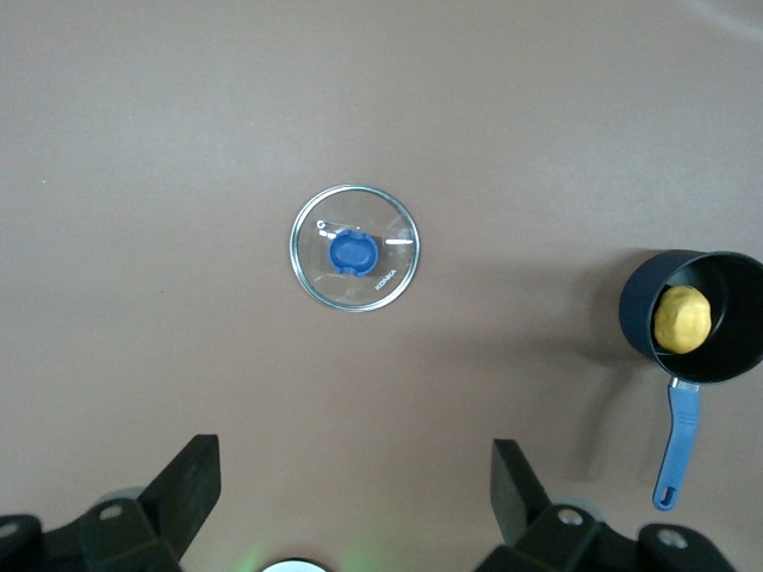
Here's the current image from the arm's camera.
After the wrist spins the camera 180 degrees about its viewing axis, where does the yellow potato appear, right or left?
left
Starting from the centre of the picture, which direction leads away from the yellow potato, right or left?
left
